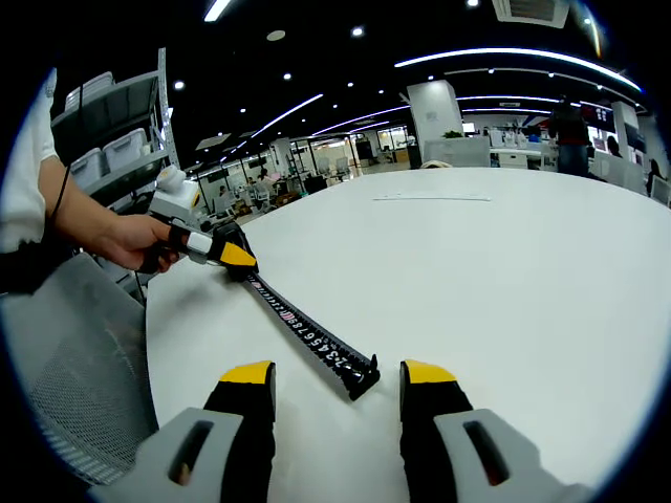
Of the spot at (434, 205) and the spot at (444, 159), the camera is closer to the spot at (434, 205).
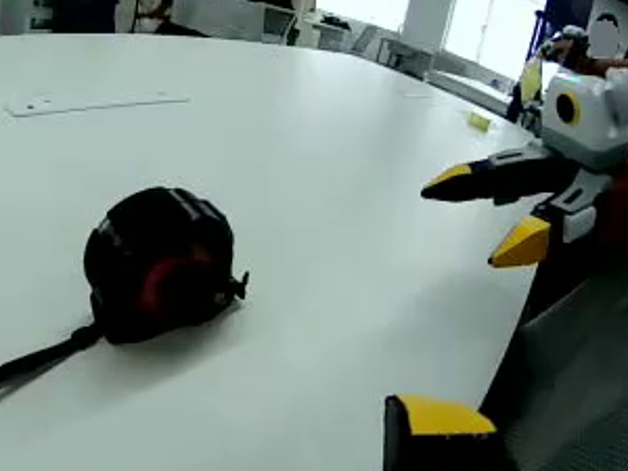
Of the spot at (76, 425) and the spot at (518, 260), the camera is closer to the spot at (76, 425).
